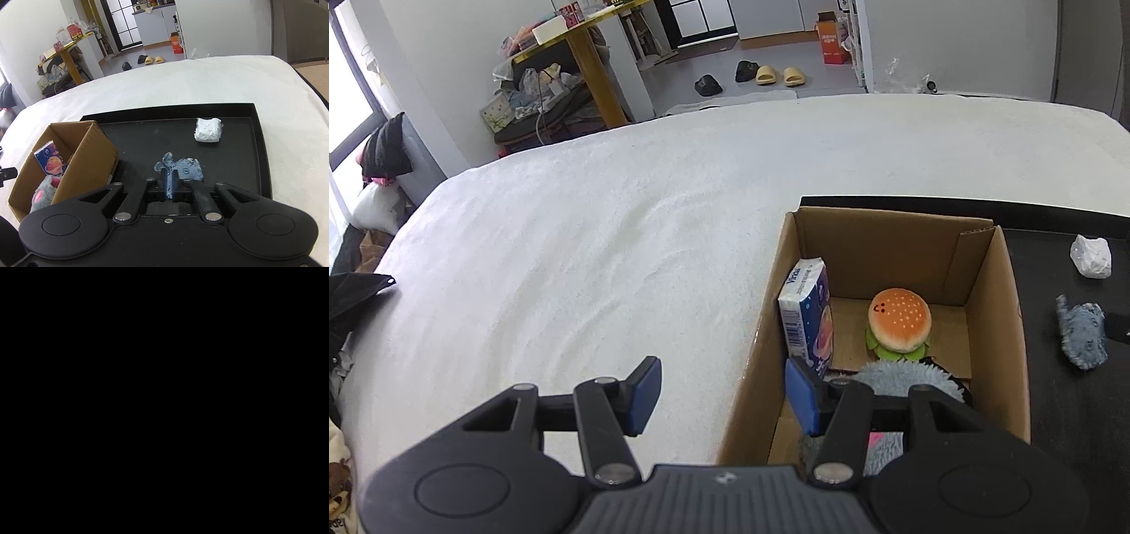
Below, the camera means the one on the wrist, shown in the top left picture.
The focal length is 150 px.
Distance of the white crumpled wad at (208,132) from the lens in cm? Reply in plain English.
About 24.1 cm.
Could you estimate how far the black tray at (260,148) is from the camera in cm? Reply in plain English.
About 20.7 cm.
Along the viewing direction, how far away is the surface at (149,255) in cm? Reply in plain English.
I'd say 3.7 cm.
the surface at (102,41) further than 360 cm from cam
True or false?
False
Now find how far the black tray at (260,148) is from the white crumpled wad at (208,132). (in cm) Reply in plain English.
My estimate is 8.9 cm.
